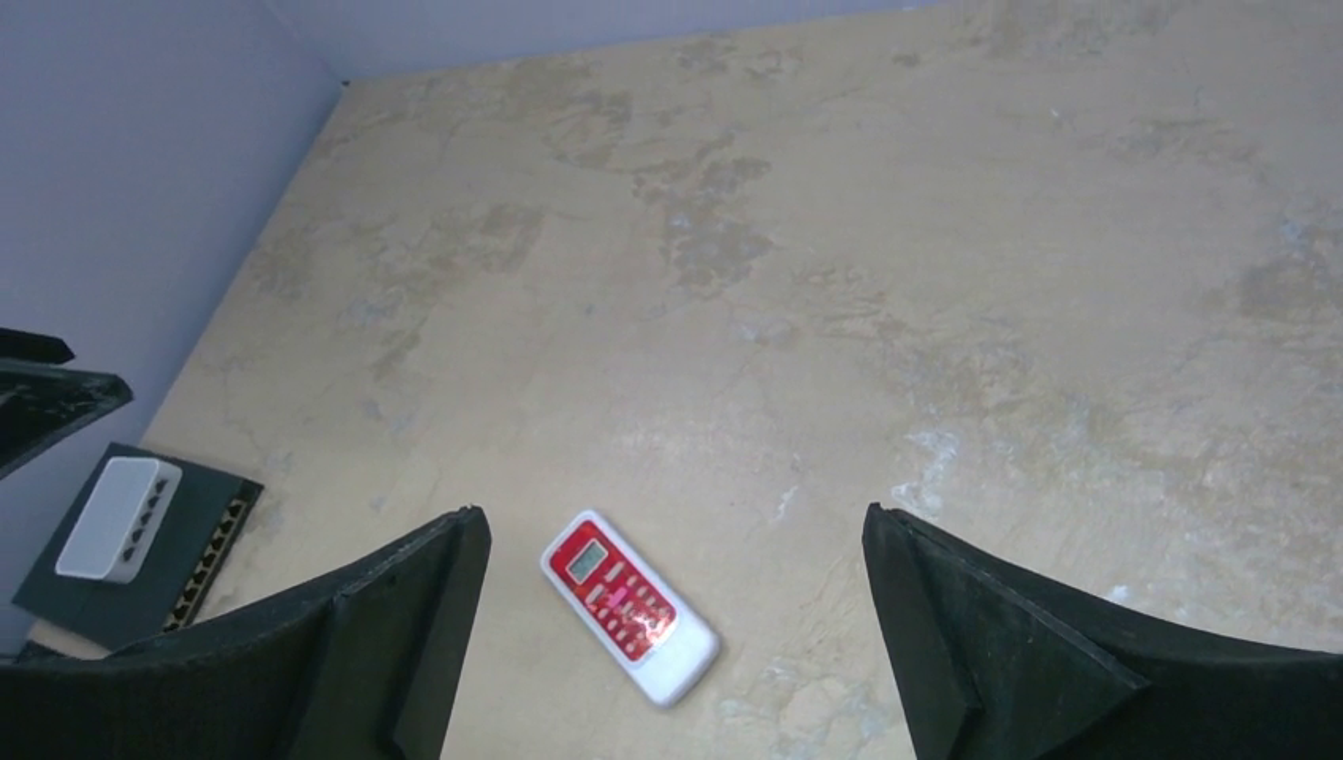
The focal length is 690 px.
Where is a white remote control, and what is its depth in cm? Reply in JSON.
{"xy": [659, 640], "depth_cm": 41.6}
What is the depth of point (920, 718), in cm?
11.4
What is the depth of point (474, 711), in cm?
45.3
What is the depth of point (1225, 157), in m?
0.452
